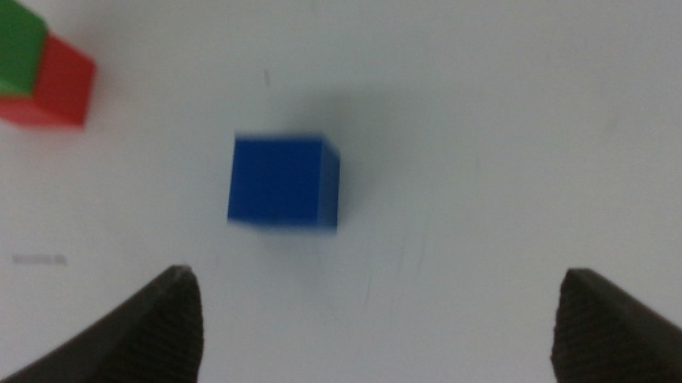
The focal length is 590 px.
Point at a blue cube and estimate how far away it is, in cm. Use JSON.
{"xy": [281, 183], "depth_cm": 30.8}
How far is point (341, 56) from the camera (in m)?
0.375
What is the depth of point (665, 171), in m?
0.324
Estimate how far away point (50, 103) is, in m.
0.365
